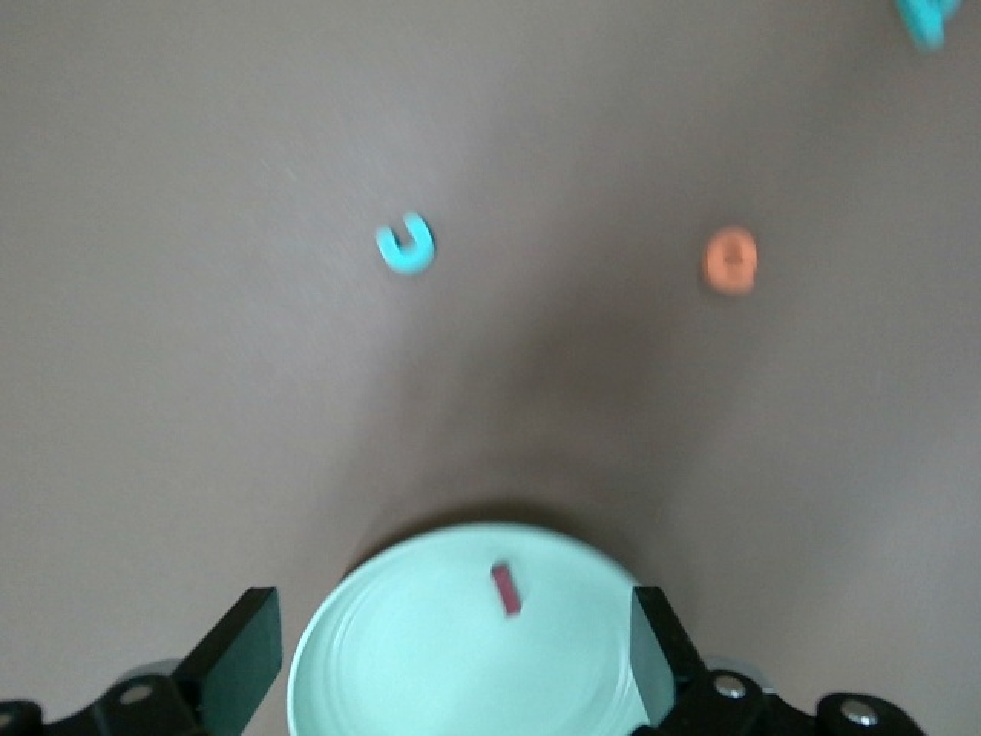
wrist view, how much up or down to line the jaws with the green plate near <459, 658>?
Measured in the wrist cam image, the green plate near <459, 658>'s vertical distance from the end effector's aim line is 10.2 cm down.
